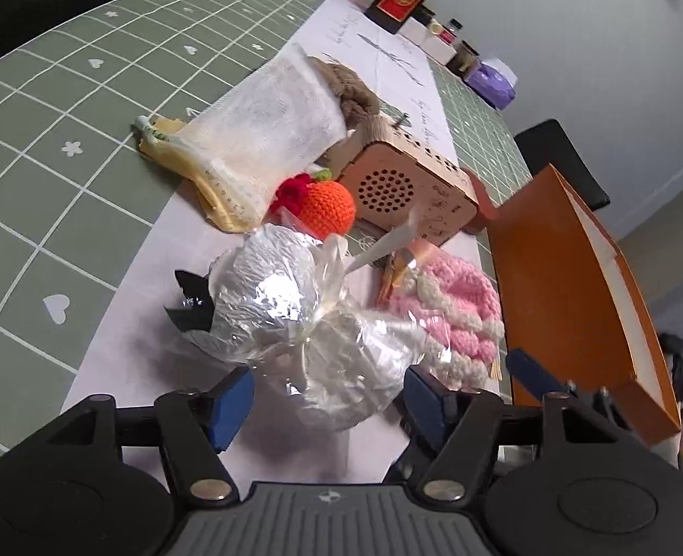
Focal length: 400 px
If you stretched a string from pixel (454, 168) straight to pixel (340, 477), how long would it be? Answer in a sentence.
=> The real-world distance between pixel (454, 168) and pixel (340, 477) is approximately 24.9 centimetres.
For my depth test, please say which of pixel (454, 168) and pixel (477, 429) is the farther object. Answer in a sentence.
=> Out of pixel (454, 168) and pixel (477, 429), the one further from the camera is pixel (454, 168).
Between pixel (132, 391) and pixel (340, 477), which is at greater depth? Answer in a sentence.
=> Of pixel (132, 391) and pixel (340, 477), the one farther from the camera is pixel (340, 477).
